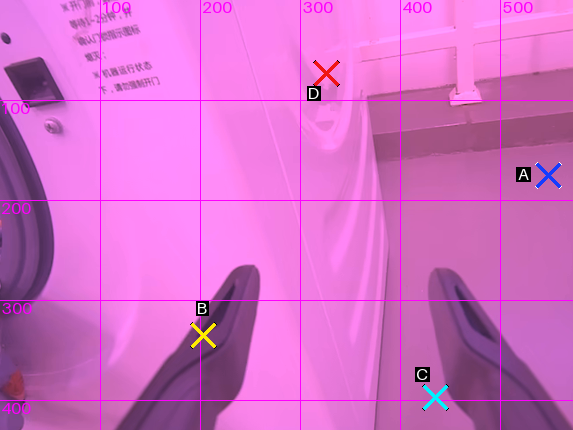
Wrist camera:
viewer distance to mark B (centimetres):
8.2
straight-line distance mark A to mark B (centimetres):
89.5
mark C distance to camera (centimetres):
50.6
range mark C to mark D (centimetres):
39.7
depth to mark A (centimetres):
79.8
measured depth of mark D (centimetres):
36.5
